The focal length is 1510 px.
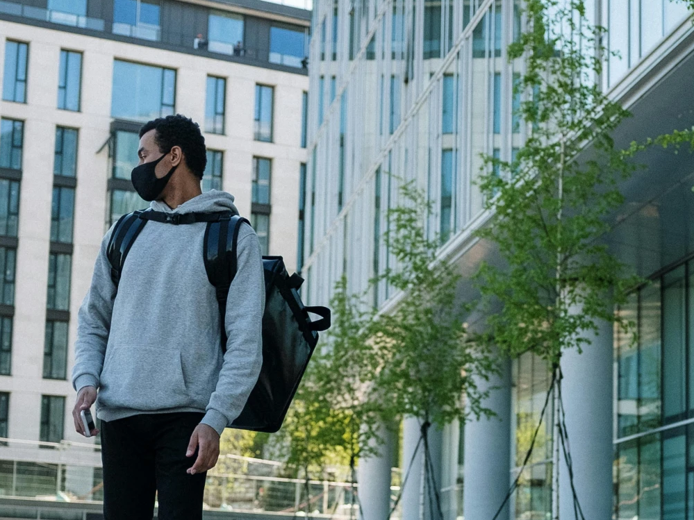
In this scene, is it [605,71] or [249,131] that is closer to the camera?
[605,71]

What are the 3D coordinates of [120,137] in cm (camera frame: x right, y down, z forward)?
(-995, -540, 6872)

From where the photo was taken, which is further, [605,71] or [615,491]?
[615,491]

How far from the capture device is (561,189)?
15559mm

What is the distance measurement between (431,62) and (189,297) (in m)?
23.2

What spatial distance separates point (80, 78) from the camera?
69320 mm

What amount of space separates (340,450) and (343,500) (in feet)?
69.7

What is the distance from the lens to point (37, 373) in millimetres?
66152

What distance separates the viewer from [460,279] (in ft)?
83.1

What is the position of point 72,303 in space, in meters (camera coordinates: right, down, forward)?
(-11.99, 1.96, 67.87)

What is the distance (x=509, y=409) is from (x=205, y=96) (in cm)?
4274

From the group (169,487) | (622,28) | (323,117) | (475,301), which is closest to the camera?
(169,487)

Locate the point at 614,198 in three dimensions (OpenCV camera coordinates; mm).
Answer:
(2823, -653, 15864)

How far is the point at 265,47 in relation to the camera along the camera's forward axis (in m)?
73.3

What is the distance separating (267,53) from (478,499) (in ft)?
157

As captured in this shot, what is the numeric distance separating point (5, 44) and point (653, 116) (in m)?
53.9

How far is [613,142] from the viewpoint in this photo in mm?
16806

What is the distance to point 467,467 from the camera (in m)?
28.4

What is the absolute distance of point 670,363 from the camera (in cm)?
2586

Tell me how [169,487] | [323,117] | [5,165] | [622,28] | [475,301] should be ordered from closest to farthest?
1. [169,487]
2. [622,28]
3. [475,301]
4. [323,117]
5. [5,165]

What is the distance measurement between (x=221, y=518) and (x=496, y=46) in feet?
92.1

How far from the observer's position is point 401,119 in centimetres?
2965

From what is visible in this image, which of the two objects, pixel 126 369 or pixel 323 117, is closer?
pixel 126 369
